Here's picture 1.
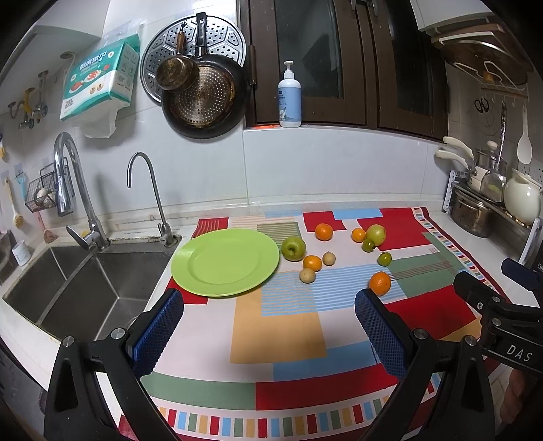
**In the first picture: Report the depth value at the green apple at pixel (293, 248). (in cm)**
39.7 cm.

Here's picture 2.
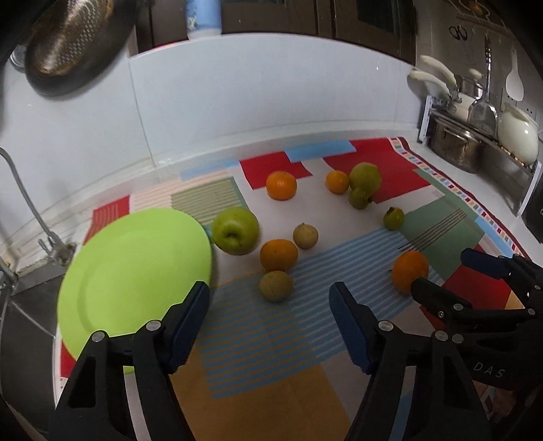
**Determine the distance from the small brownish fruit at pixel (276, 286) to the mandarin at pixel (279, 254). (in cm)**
3.1 cm.

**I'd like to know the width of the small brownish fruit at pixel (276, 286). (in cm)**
2.8 cm.

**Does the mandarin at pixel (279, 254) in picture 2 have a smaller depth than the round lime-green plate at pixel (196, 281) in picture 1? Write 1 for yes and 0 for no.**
1

